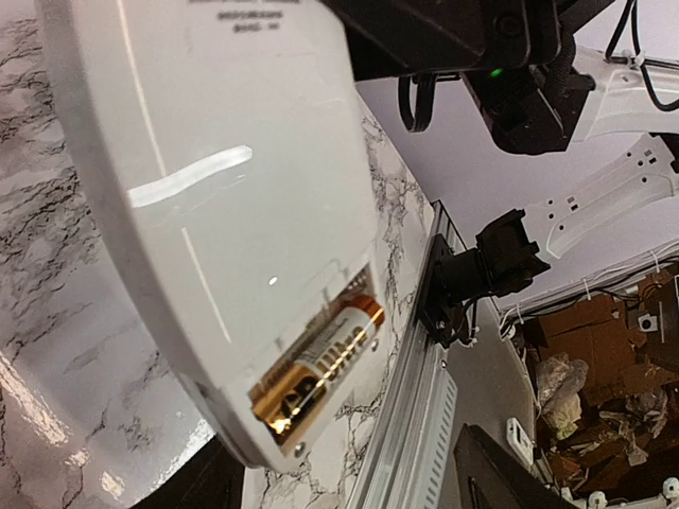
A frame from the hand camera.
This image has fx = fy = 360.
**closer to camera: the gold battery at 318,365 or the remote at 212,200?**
the remote

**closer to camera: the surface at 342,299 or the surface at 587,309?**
the surface at 342,299

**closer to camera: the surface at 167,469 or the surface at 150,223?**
the surface at 150,223

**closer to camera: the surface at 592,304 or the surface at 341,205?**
the surface at 341,205

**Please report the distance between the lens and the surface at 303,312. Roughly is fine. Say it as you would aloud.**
sixty-two millimetres

